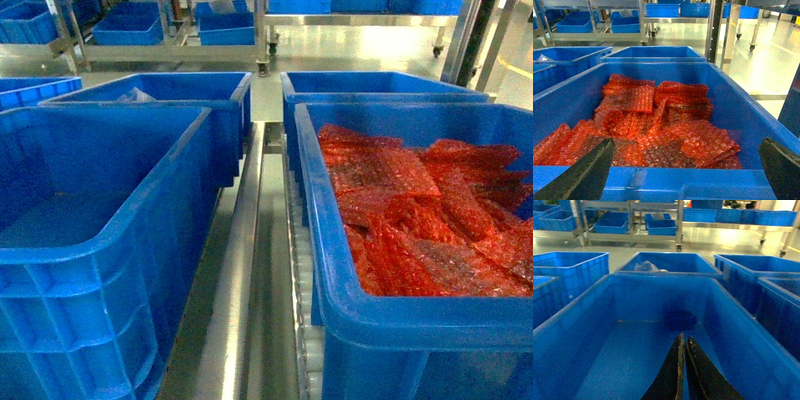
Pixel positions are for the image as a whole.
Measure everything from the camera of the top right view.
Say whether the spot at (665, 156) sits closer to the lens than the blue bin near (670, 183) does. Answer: No.
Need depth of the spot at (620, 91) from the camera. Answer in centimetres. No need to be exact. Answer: 50 cm.
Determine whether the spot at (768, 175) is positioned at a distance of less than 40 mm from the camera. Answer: No.
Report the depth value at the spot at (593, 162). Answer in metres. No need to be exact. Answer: 0.08 m.
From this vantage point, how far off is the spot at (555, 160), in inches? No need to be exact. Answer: 9 in.
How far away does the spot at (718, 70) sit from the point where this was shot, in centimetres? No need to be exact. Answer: 46 cm.
